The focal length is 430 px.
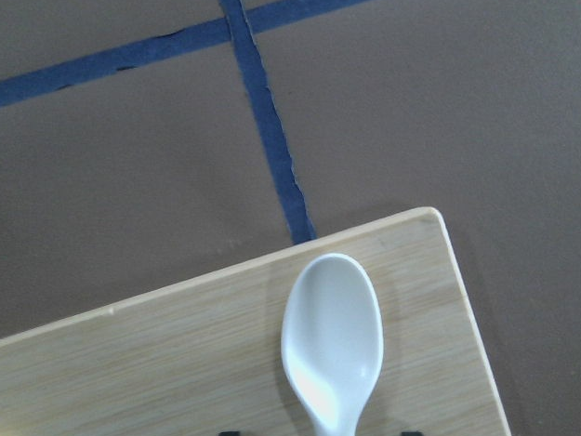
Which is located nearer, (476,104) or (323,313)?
(323,313)

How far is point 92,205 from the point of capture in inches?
6.46

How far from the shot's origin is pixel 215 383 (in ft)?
0.486

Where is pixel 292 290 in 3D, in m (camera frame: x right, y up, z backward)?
(0.001, -0.025, -0.148)

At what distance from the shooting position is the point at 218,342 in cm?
14.9

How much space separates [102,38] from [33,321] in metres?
0.111

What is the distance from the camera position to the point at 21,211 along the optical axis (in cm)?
16.3

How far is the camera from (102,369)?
147 mm

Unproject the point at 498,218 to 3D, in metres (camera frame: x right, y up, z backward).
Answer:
(0.082, 0.000, -0.169)

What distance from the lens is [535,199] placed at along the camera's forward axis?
0.170 meters

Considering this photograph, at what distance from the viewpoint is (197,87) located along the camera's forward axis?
0.168 meters

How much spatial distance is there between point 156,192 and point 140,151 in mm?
17

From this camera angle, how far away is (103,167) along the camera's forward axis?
16.5 centimetres

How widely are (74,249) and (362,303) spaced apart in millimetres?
108

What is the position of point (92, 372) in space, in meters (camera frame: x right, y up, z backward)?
(-0.067, -0.053, -0.147)

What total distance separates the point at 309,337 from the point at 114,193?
90mm

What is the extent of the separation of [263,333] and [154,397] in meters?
0.043

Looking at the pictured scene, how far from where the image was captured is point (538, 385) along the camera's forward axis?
16.7 cm
